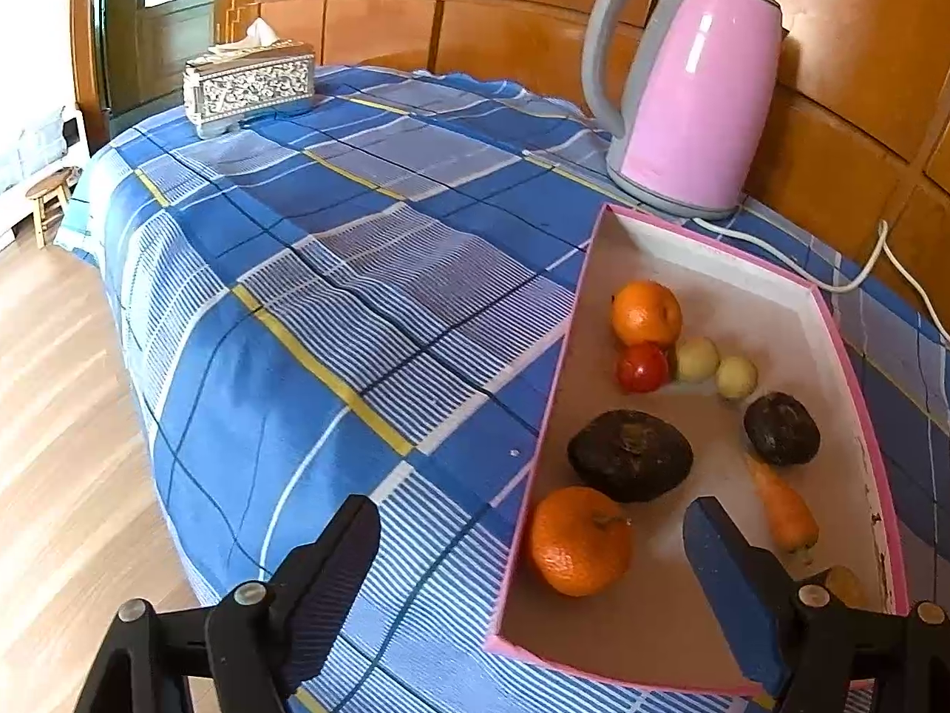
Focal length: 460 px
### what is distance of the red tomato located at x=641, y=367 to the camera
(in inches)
8.6 in

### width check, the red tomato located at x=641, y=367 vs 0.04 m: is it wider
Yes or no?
no

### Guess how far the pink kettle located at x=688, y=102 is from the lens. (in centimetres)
32.7 cm

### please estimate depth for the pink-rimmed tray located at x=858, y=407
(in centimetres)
22.3 cm

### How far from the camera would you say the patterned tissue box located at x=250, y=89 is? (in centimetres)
39.2 cm

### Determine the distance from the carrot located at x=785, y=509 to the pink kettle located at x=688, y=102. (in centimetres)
33.5 cm

